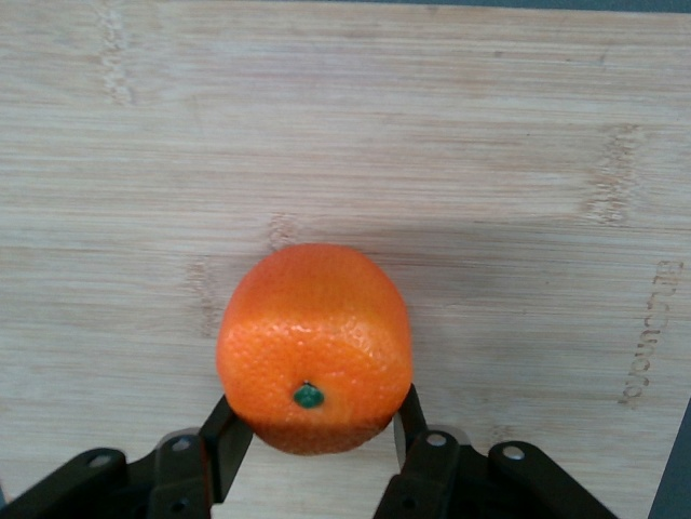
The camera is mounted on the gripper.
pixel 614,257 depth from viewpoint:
6.4 in.
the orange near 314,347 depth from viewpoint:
4.7 in.
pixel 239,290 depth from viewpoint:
5.5 in.
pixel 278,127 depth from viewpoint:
6.0 in.
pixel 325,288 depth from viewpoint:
5.1 in.
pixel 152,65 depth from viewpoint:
5.8 in.
